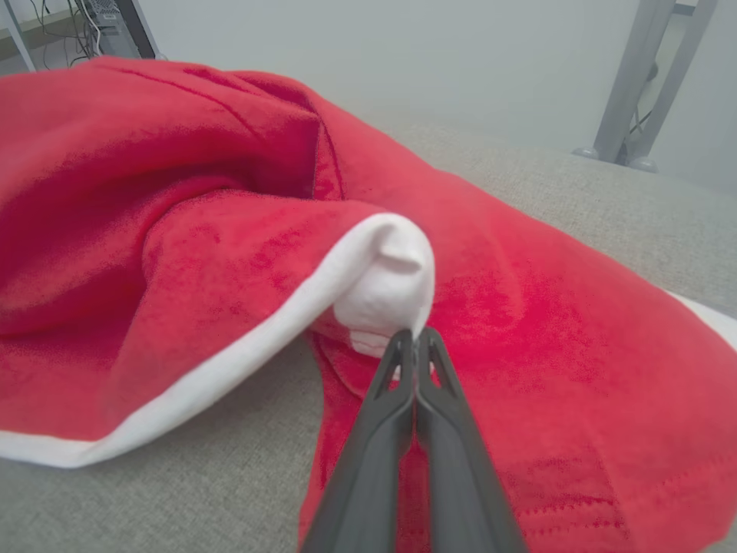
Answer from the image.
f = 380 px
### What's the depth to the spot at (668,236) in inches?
8.2 inches.

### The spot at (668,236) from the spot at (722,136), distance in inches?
Estimated: 13.4 inches.

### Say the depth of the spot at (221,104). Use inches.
I'd say 4.6 inches.

